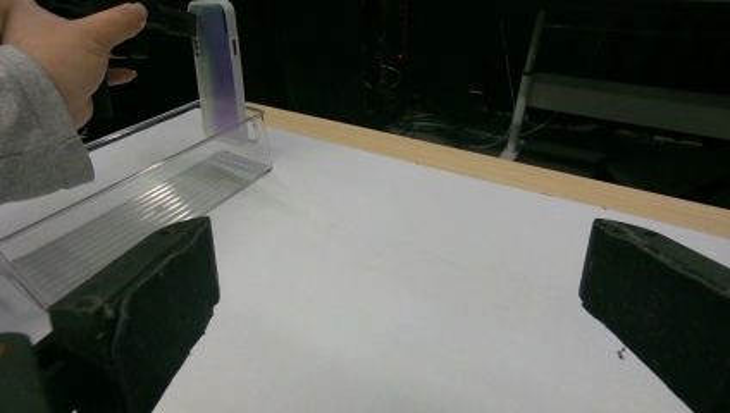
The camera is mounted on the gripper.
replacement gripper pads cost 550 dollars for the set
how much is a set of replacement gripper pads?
550 dollars
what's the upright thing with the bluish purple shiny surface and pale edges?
it looks like a phone in a pale case.
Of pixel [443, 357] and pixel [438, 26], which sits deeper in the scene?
Probably pixel [438, 26].
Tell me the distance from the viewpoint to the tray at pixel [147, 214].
That's 378mm.
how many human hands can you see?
there is one hand, at the top left.
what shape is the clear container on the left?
it's a long rectangular box shape with an open top.
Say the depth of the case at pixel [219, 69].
It's 395mm away.
